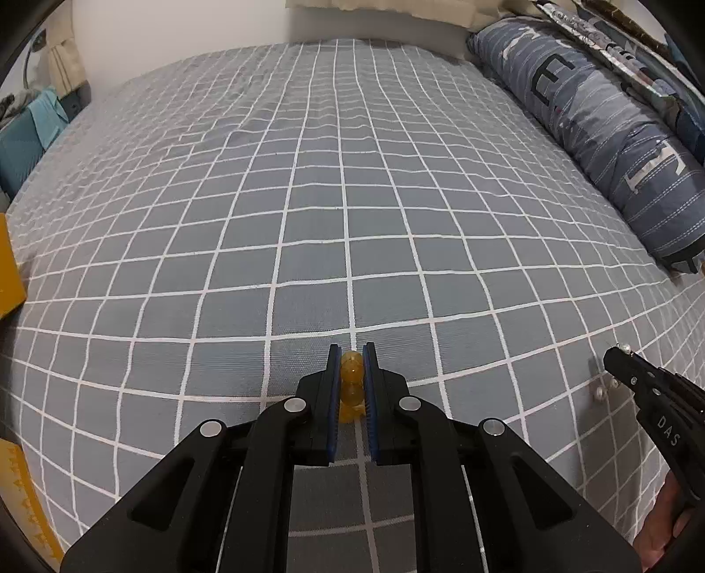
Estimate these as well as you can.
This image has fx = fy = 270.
Distance from the white grid at 308,198 to the spot at pixel 417,441?
Answer: 21 centimeters
Compute the depth of the white grid at 308,198 in camera coordinates.
Answer: 23 centimeters
camera to the spot at pixel 190,234 distance pls
Answer: 20 centimeters
Compared with the spot at pixel 250,356, is the spot at pixel 263,116 farther from the camera?
Answer: Yes
